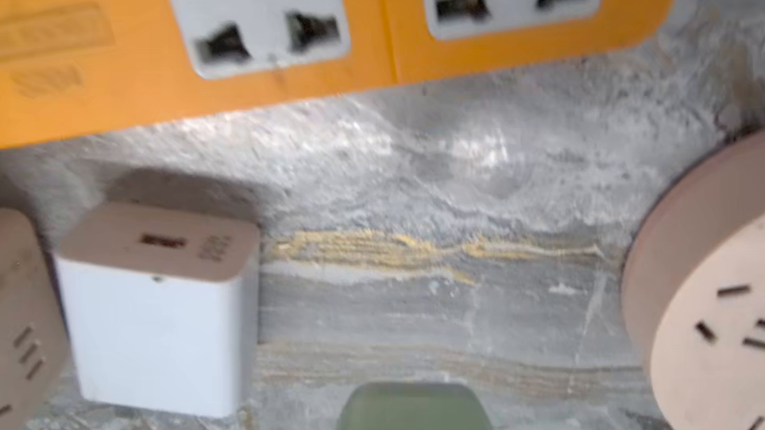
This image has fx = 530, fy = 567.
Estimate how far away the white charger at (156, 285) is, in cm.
15.0
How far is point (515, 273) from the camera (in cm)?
17.0
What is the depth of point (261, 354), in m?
0.188
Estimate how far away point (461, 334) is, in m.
0.182
